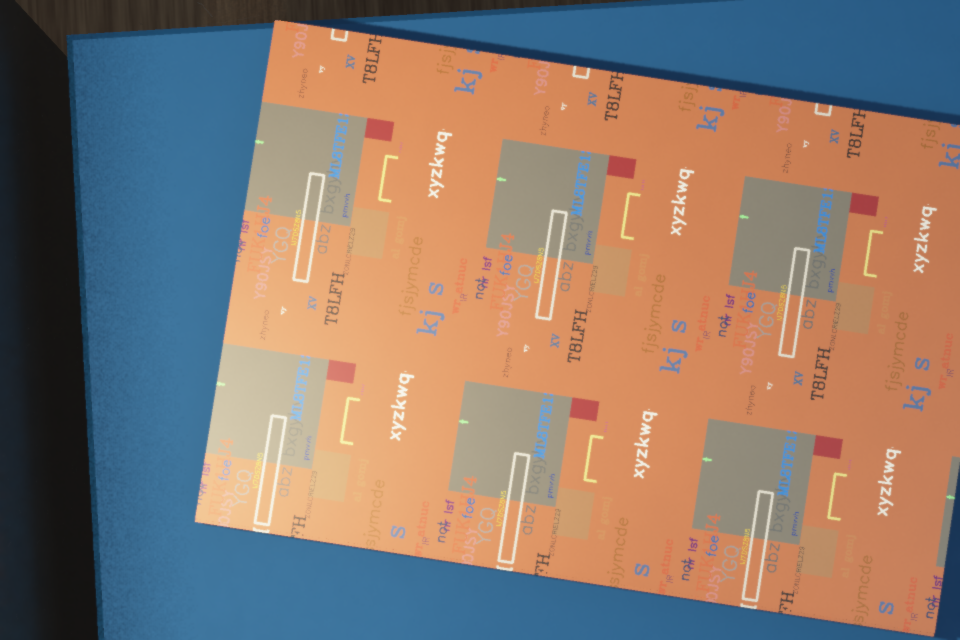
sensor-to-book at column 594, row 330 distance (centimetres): 94.6
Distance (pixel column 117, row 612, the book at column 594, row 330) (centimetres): 16.4
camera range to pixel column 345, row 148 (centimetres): 94.9
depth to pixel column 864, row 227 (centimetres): 94.8
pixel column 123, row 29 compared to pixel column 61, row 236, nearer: pixel column 61, row 236
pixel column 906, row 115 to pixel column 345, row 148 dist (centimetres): 16.7
